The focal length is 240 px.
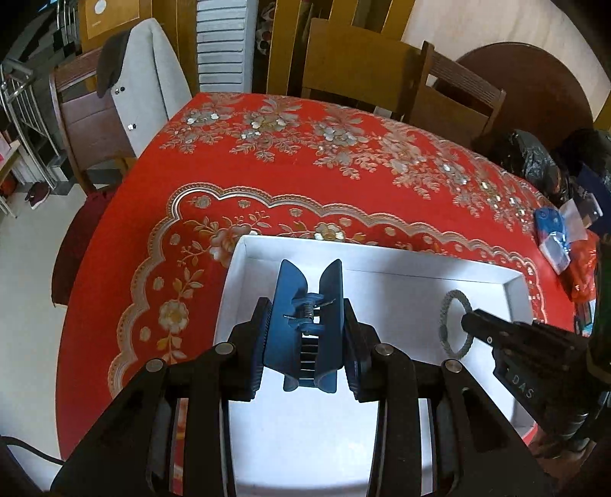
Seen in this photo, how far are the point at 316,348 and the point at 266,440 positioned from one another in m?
0.102

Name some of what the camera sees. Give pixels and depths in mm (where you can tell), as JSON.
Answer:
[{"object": "red floral cloth", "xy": [305, 153], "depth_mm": 276}, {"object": "bracelet", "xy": [443, 325]}, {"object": "white tray", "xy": [420, 265], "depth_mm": 198}, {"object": "grey coat", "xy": [145, 80], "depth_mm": 374}]

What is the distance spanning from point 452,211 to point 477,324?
0.186 metres

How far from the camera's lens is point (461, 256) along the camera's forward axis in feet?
0.786

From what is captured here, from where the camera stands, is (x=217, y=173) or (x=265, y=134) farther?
(x=265, y=134)

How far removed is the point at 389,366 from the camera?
0.215 feet

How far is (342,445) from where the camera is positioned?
0.131 meters

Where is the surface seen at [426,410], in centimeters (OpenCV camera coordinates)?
(10.6, 13.7, 14.5)

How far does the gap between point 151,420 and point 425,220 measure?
0.296m

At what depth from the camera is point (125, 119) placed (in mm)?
440

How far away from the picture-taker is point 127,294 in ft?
0.533

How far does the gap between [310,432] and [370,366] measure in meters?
0.116

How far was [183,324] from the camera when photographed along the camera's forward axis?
0.532 ft

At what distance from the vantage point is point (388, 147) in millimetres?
317

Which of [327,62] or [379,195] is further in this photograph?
[327,62]

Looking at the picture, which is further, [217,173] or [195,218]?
[217,173]

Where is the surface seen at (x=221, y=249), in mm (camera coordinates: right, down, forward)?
(-71, -1, 198)

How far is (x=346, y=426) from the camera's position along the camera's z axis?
0.140 m
